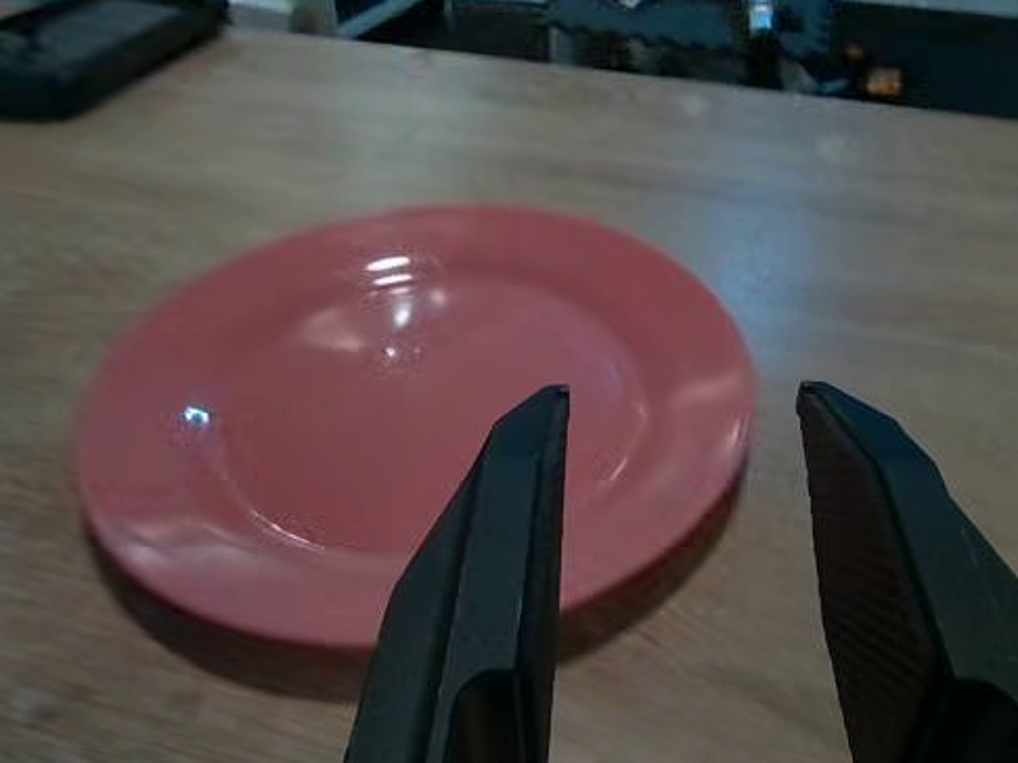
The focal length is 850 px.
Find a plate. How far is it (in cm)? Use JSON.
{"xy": [283, 426], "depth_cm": 26.0}
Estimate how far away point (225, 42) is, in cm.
57.9
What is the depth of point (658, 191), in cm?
40.8
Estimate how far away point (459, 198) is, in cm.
40.0
